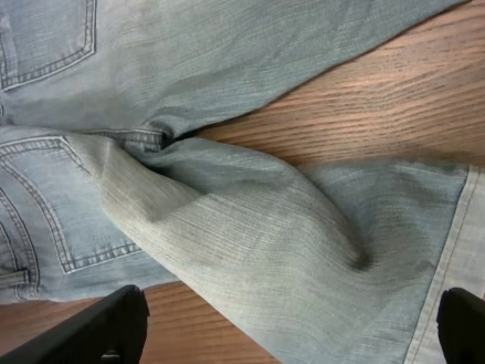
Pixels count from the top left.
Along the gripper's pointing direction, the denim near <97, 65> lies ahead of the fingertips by 25.2 centimeters.
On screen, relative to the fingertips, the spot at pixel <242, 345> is lower.
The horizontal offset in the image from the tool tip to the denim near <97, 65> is 17.3 centimeters to the left.
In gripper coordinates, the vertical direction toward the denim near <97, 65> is up.
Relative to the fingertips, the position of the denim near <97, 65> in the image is higher.
